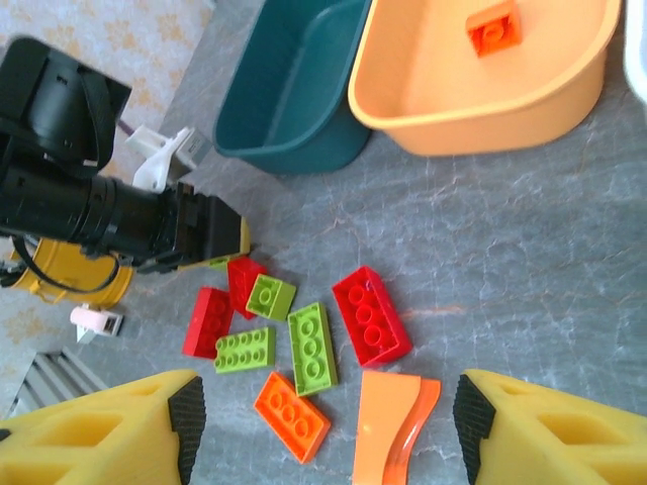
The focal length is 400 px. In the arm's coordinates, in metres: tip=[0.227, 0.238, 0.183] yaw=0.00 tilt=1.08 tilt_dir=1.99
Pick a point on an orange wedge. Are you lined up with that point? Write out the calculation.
Orange wedge: at (392, 424)
Spot straight below the gripper: (517, 418)
Error right in the picture ≈ -0.059 m
Error up in the picture ≈ -0.002 m
Picture right, in the arm's axes = (cos(yaw), sin(yaw)) = (cos(0.00), sin(0.00)) = (1.000, 0.000)
Picture up, in the arm's axes = (-sin(yaw), cos(yaw)) = (0.000, 1.000)
Move = error right * picture right + error up * picture up = -0.059 * (1.000, 0.000) + (-0.002) * (0.000, 1.000) = (-0.059, -0.002) m
Target = tip + move = (0.227, 0.238) + (-0.059, -0.002) = (0.168, 0.236) m
Distance to move = sqrt((-0.059)^2 + (-0.002)^2) = 0.059 m
Lined up (within 0.02 m)? 0.059 >= 0.02, so no
